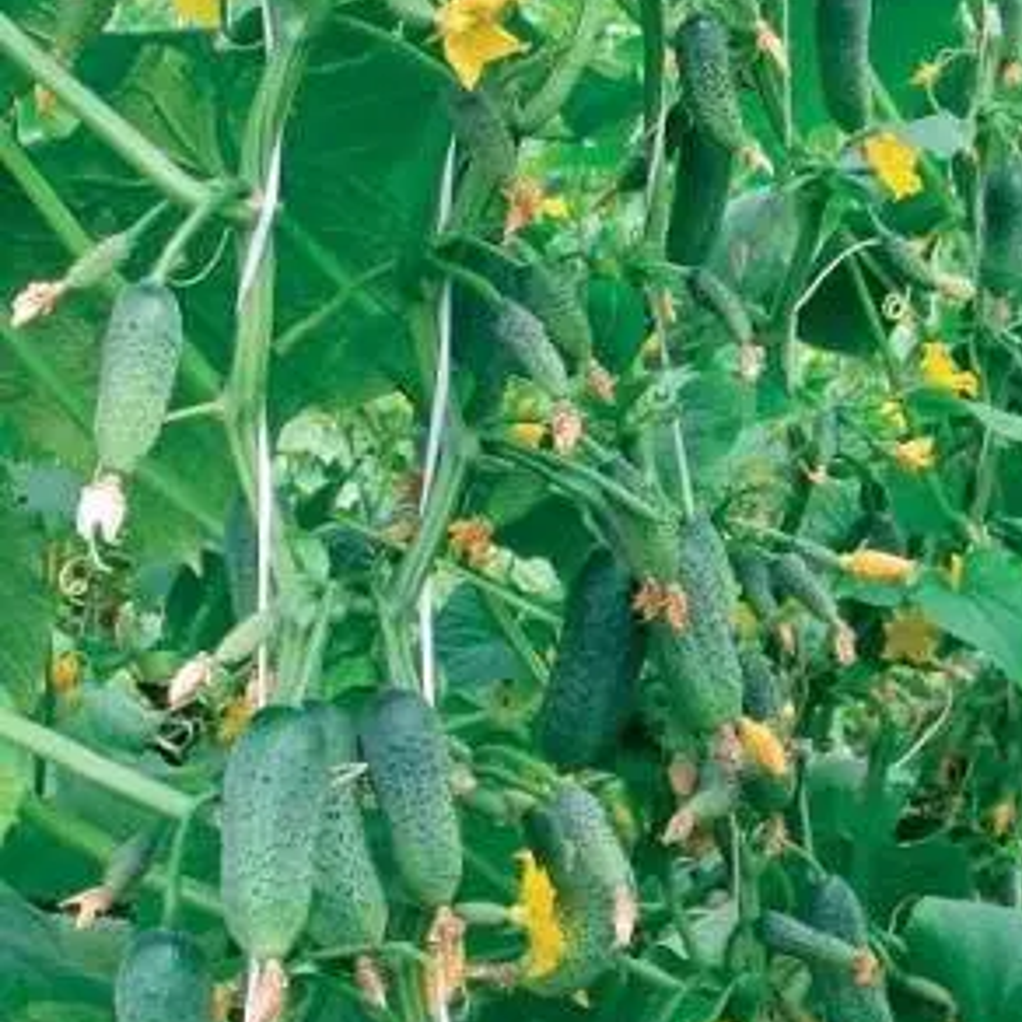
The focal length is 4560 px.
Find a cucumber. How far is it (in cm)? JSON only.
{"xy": [271, 827], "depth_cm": 163.2}
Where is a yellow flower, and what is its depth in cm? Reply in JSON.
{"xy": [540, 918], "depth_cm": 182.1}
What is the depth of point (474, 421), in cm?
191.5
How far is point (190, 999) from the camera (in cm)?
168.9
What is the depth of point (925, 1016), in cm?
227.8
